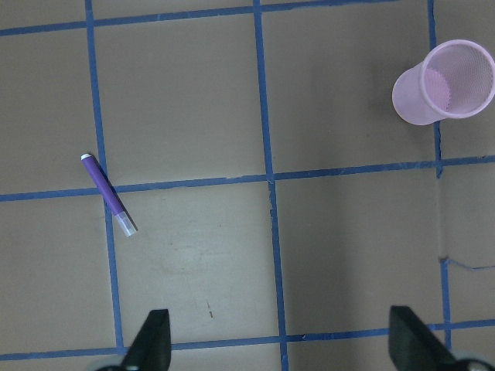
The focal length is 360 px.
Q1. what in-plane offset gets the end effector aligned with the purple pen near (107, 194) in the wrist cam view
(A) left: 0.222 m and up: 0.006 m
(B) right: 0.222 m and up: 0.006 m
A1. A

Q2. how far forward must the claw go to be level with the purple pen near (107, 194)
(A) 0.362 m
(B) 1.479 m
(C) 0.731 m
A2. A

